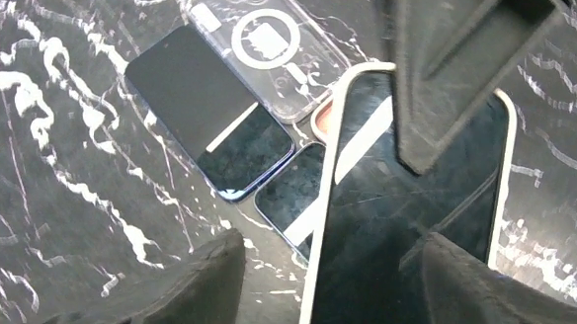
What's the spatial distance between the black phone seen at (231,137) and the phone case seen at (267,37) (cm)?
9.5
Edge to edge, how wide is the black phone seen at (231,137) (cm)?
6.8
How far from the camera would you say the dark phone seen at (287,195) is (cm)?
32.0
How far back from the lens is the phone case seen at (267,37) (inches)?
14.1
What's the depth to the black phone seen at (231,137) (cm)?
33.1
